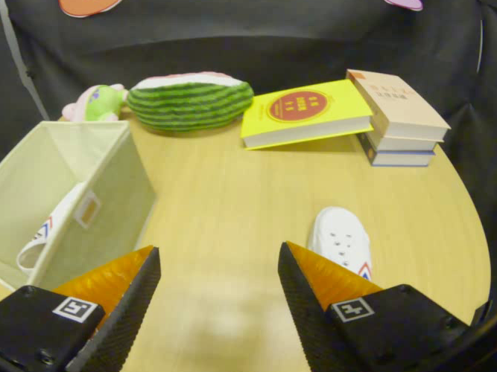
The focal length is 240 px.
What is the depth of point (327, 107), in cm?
45.1
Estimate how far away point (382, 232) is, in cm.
31.2
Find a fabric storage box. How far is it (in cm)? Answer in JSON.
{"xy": [68, 153], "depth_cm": 37.8}
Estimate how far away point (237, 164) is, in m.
0.47
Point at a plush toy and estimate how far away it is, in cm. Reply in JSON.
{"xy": [191, 101], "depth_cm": 47.8}
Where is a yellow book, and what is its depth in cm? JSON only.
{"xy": [320, 111], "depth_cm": 45.1}
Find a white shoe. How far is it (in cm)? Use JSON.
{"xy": [340, 237], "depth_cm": 26.8}
